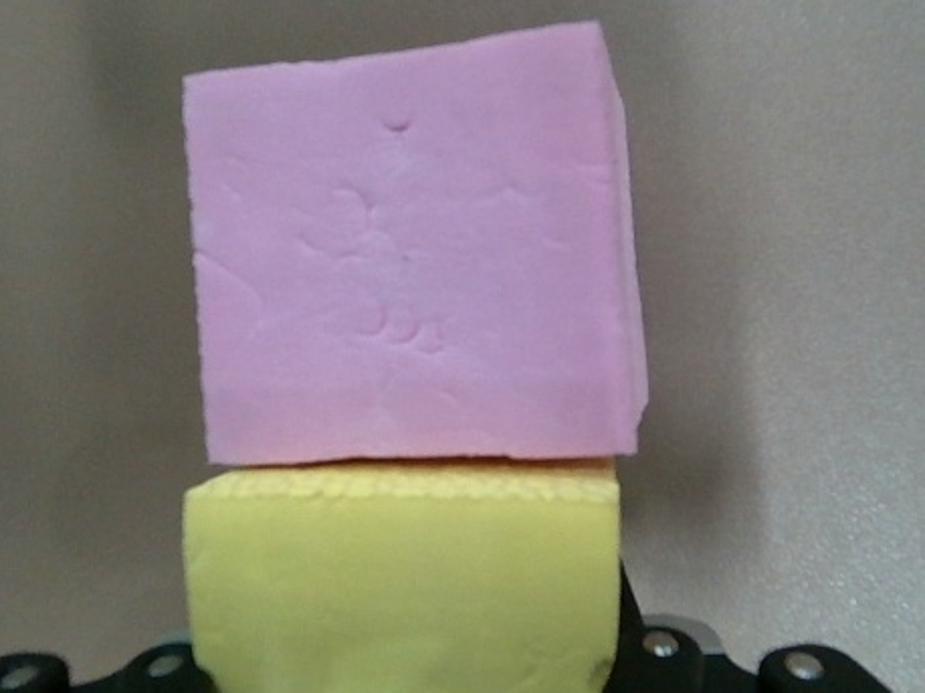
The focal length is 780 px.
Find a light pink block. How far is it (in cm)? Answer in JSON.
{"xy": [417, 291], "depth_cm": 11.0}
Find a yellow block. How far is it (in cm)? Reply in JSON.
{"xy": [398, 615], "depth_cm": 9.8}
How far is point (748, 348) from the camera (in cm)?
15.8
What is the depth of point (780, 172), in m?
0.157
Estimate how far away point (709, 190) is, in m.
0.159
